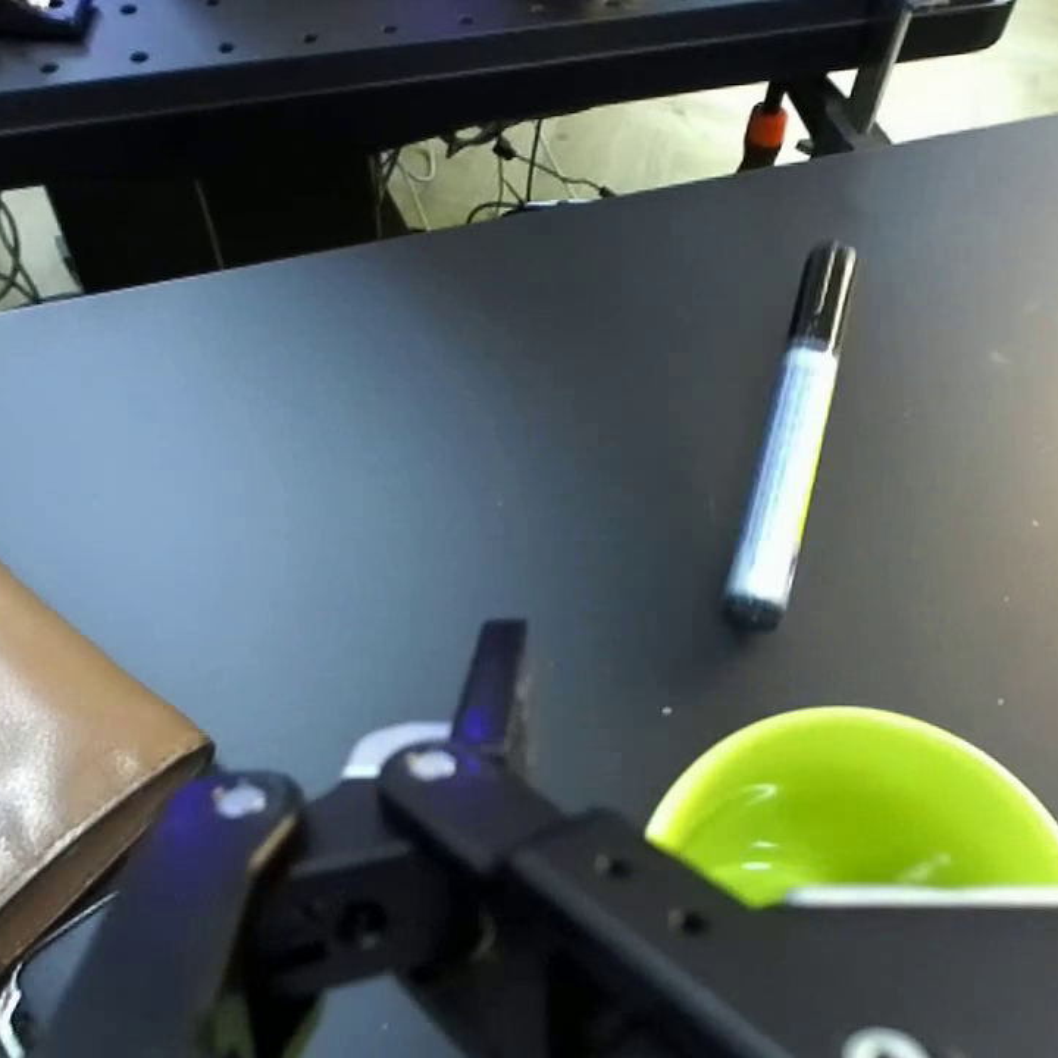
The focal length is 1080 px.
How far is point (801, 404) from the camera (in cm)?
36.1
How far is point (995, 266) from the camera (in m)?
0.426
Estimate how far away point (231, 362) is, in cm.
36.3
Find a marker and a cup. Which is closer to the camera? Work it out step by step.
Marker: at (807, 379), depth ≈ 36.6 cm
Cup: at (839, 795), depth ≈ 22.4 cm
Compare the depths: 22.4 < 36.6
Closer: cup
